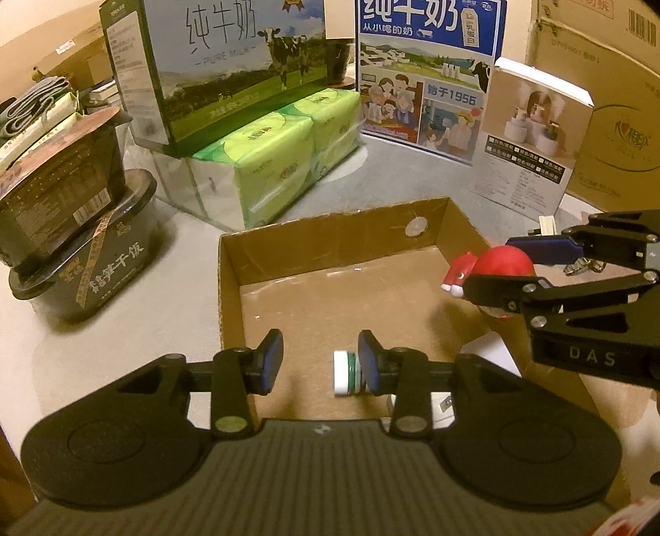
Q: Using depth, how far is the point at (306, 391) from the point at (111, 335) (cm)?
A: I'd say 20.2 cm.
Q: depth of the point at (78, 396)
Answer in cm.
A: It's 19.8 cm away.
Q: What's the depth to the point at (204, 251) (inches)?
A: Roughly 12.8 in.
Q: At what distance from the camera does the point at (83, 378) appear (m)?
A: It's 0.212 m away.
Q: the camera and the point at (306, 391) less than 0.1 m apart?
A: No.
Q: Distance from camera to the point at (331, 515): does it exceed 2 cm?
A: Yes.
